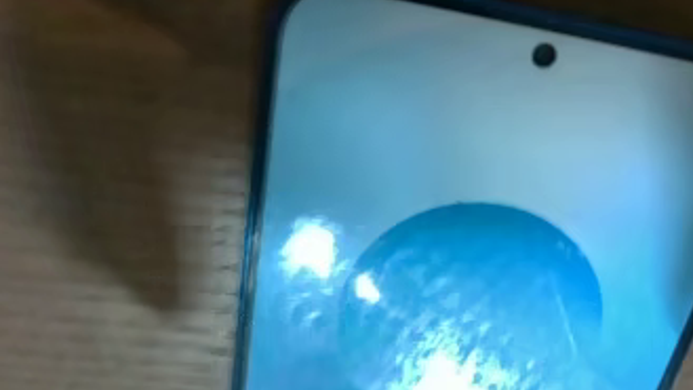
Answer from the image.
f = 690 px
depth of the surface at (371,344)
Give it in cm.
11.4 cm
how far is the surface at (687,230) from the surface at (64,171) in real life
Give it in cm.
10.0 cm
Check whether the distance from the camera to the surface at (64,171) exceeds 6.4 cm.
yes
